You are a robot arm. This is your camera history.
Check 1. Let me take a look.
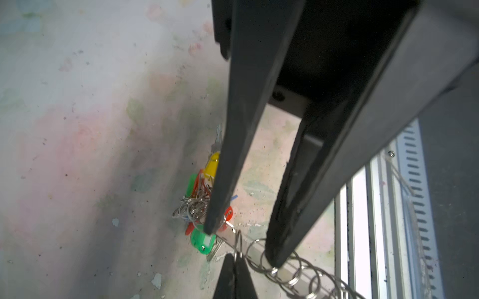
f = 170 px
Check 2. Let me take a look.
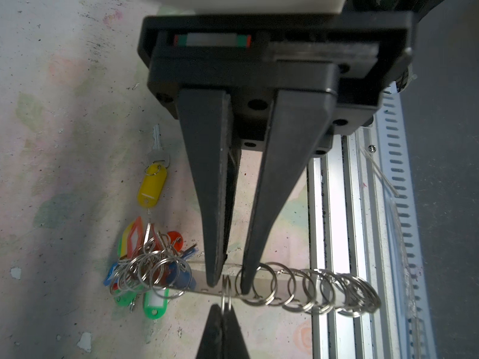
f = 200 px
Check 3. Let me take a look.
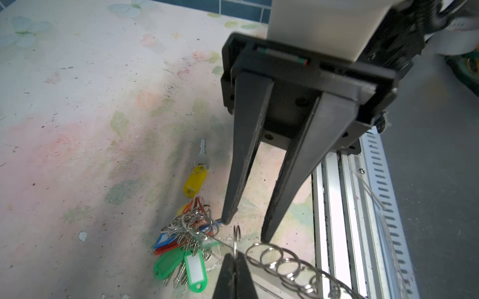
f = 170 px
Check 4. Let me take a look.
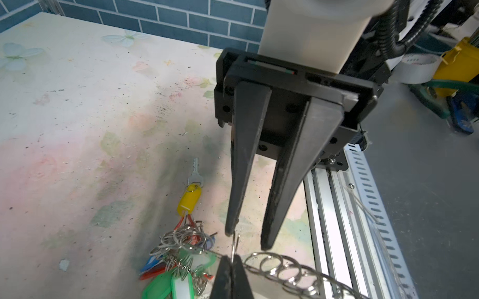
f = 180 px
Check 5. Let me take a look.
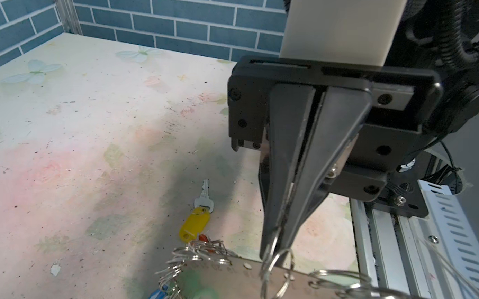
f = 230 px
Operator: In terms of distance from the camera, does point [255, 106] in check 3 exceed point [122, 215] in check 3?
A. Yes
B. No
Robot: B.
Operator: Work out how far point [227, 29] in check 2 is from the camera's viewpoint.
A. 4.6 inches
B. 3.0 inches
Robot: B.
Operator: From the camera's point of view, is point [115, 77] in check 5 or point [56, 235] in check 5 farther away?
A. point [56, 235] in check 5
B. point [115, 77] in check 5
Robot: B.
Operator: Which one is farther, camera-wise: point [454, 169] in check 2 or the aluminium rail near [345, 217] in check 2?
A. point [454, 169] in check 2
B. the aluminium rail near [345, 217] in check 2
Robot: A.
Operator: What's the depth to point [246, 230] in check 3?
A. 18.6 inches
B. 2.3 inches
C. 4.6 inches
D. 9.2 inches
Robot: D.
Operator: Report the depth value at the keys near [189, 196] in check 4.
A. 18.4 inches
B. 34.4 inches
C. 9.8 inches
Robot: C.
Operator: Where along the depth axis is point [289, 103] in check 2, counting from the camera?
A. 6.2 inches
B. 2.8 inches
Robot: B.
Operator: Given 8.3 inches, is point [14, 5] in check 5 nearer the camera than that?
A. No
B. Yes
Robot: A.
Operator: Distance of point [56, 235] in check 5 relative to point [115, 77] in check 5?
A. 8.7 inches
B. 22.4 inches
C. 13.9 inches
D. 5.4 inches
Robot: C.
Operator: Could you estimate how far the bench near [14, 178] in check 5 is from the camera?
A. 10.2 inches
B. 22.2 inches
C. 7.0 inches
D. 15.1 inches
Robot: A.
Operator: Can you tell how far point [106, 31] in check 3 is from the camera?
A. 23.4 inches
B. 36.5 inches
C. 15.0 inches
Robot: C.
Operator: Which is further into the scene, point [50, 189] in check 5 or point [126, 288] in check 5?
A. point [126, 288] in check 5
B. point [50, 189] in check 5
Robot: B.
